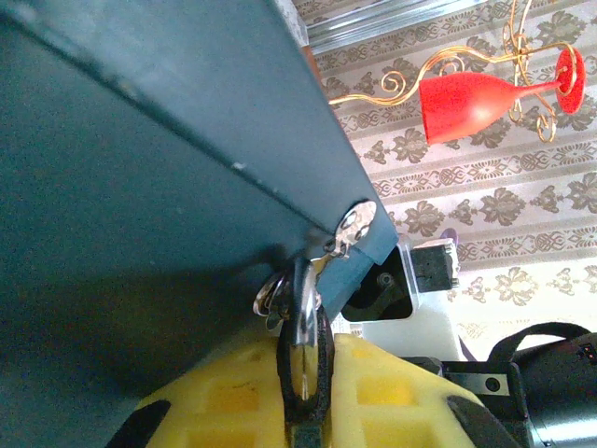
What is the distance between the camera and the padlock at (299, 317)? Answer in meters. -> 0.069 meters, roughly.
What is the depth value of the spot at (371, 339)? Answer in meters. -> 0.199 meters from the camera.
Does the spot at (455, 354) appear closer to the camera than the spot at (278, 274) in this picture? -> nope
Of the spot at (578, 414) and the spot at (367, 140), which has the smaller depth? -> The nearer one is the spot at (578, 414).
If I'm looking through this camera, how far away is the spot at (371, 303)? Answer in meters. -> Around 0.189 meters.
